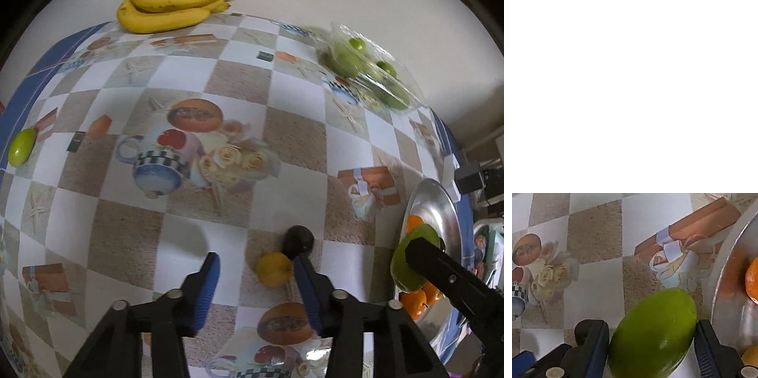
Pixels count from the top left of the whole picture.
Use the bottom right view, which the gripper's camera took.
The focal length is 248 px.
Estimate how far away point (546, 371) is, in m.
0.07
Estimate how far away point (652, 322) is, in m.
0.11
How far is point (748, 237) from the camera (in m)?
0.16
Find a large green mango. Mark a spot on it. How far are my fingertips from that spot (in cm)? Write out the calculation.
Where the fingertips would meet: at (651, 331), depth: about 12.9 cm
Large green mango: at (651, 345), depth: about 10.5 cm
Ahead = object depth - fingertip depth = 10.5 - 12.9 = -2.4 cm
Right of the fingertips: about 0.0 cm
Down from the fingertips: about 0.0 cm
Straight-line distance = sqrt(ahead^2 + right^2 + down^2) = sqrt((-2.4)^2 + 0.0^2 + 0.0^2) = 2.4 cm
